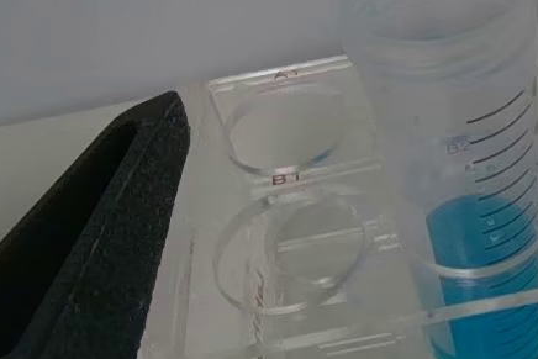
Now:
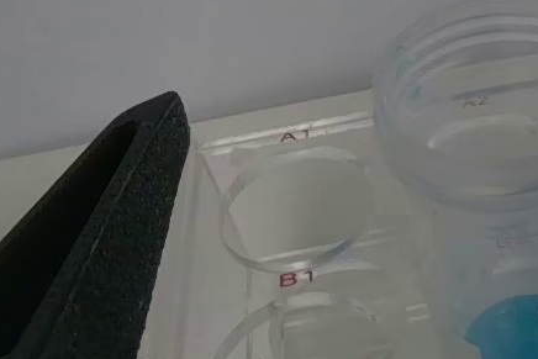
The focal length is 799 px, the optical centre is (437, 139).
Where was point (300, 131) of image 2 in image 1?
[290, 71]
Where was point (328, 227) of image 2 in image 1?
[312, 144]
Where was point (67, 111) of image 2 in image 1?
[88, 55]
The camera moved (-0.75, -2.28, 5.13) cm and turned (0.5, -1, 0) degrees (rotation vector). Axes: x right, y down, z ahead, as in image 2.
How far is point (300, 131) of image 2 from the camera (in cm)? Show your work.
Match in image 1: (290, 71)
Lens distortion: small
With the camera's turn undone = (290, 71) rotated by (-0.5, 1, 0) degrees = (304, 78)
Parallax in y = 78 − 131 = -53 px
Pixels from centre = 78 − 139 = -61 px
Depth = (focal length × move down − pixels from centre × move ahead) / parallax = (799 × (-2.28) − (-61) × 5.13) / (-53) = (-1821.72 − (-312.93)) / (-53) = -1508.79 / (-53) = 28.5 cm
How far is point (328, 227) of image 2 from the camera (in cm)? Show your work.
Match in image 1: (312, 144)
Lens distortion: small
With the camera's turn undone = (312, 144) rotated by (-0.5, 1, 0) degrees = (326, 151)
Parallax in y = 151 − 227 = -76 px
Pixels from centre = 151 − 139 = 12 px
Depth = (focal length × move down − pixels from centre × move ahead) / parallax = (799 × (-2.28) − 12 × 5.13) / (-76) = (-1821.72 − 61.56) / (-76) = -1883.28 / (-76) = 24.8 cm
